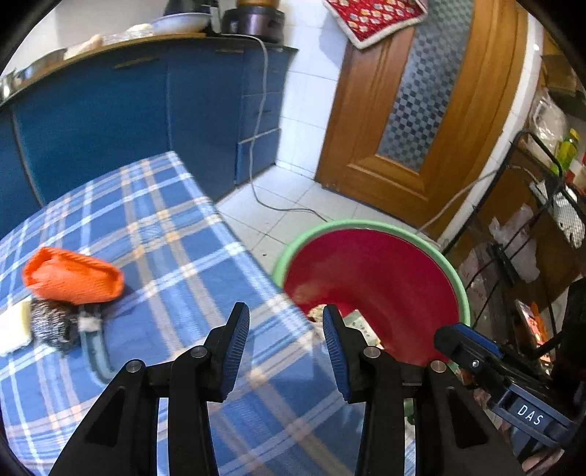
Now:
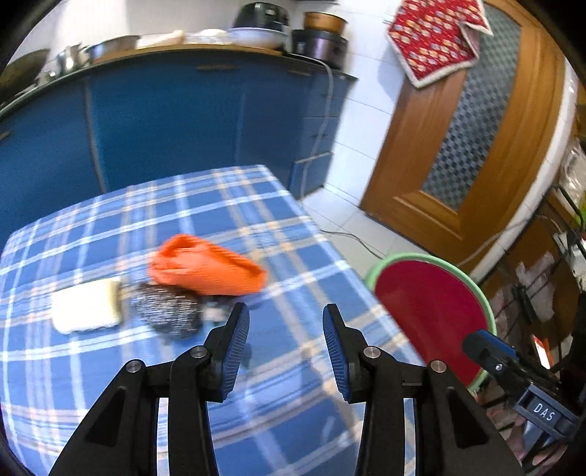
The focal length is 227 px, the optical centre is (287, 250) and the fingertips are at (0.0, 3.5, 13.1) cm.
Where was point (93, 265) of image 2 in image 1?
[18, 288]
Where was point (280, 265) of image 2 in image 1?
[161, 259]
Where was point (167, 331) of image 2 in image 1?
[53, 345]
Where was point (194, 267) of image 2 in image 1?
[45, 279]
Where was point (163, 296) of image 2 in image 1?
[42, 311]
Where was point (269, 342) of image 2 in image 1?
[141, 350]
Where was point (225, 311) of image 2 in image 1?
[99, 319]
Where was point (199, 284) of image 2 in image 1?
[60, 295]
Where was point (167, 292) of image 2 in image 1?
[45, 307]
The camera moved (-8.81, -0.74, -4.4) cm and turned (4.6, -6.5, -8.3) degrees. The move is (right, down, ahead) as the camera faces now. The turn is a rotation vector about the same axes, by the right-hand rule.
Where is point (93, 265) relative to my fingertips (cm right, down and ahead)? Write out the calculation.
In image 1: (18, 288)
Lens distortion: too large to triangulate
Depth ≈ 19.1 cm
Right of the camera ≈ -22.7 cm
Down from the camera ≈ 1.8 cm
From the fingertips = (right, down, depth) - fingertips = (-22.7, 1.8, 19.1) - (0.0, 3.5, 13.1) = (-22.7, -1.7, 6.0) cm
Between the fingers? no
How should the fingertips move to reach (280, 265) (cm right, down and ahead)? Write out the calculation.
In image 1: (161, 259)
Lens distortion: too large to triangulate
Depth ≈ 24.0 cm
Right of the camera = (x - centre x) × depth / focal length = (280 - 287) × 24.0 / 227 = -0.7 cm
Down from the camera = (y - centre y) × depth / focal length = (265 - 250) × 24.0 / 227 = 1.6 cm
From the fingertips = (right, down, depth) - fingertips = (-0.7, 1.6, 24.0) - (0.0, 3.5, 13.1) = (-0.7, -1.9, 10.9) cm
Between the fingers? no
